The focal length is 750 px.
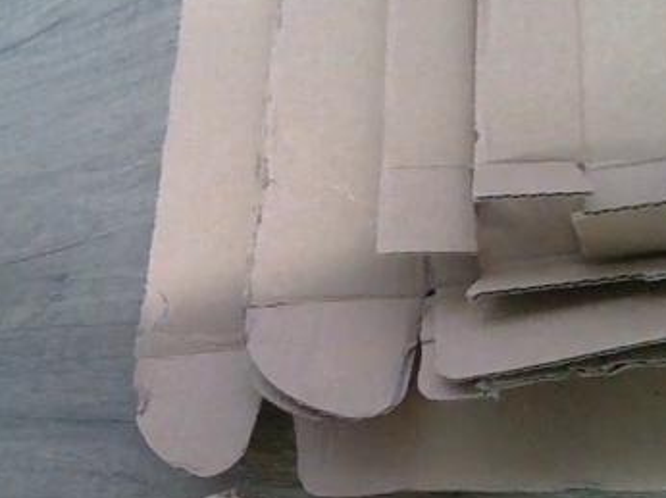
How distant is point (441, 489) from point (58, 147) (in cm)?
24.5

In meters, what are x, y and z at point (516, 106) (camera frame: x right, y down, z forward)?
(0.052, -0.040, 0.231)

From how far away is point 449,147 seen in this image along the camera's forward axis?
236mm

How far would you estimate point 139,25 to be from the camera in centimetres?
35.5

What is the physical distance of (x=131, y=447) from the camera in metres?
0.259

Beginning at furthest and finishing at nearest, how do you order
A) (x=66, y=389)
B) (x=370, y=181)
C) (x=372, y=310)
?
(x=66, y=389) > (x=370, y=181) > (x=372, y=310)

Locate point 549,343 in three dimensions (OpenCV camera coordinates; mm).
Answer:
(47, 21, 173)

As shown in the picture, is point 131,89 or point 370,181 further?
point 131,89

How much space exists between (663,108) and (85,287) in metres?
0.213

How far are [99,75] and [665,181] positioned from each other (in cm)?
25.4

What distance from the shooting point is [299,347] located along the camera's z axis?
0.219m

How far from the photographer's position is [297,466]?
231mm

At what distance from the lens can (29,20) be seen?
0.400 m

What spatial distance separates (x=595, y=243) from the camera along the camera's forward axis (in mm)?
186

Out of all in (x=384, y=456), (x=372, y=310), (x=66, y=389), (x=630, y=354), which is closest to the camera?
(x=630, y=354)

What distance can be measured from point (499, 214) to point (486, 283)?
29 millimetres

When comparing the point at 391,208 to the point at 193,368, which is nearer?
the point at 391,208

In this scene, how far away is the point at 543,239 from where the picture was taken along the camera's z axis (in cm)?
21.4

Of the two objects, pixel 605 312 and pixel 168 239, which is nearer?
pixel 605 312

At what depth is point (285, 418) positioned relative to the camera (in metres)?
0.240

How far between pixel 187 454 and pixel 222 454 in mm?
12

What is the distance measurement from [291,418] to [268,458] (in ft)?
0.049

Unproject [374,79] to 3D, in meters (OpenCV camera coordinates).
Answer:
(0.013, -0.057, 0.266)
